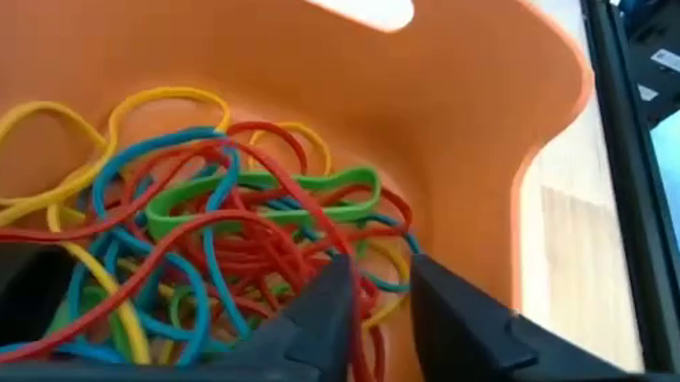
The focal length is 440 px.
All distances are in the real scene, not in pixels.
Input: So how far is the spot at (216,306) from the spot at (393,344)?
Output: Roughly 6 centimetres in a straight line.
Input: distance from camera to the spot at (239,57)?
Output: It's about 16 centimetres away.
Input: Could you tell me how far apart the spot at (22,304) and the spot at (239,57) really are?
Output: About 11 centimetres, straight-line.
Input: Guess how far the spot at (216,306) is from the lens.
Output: Somewhere near 13 centimetres.
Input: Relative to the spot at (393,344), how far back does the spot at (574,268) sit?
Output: Approximately 6 centimetres.
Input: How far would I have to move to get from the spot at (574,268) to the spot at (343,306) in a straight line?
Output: About 16 centimetres apart.
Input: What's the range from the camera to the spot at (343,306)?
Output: Maybe 8 centimetres.
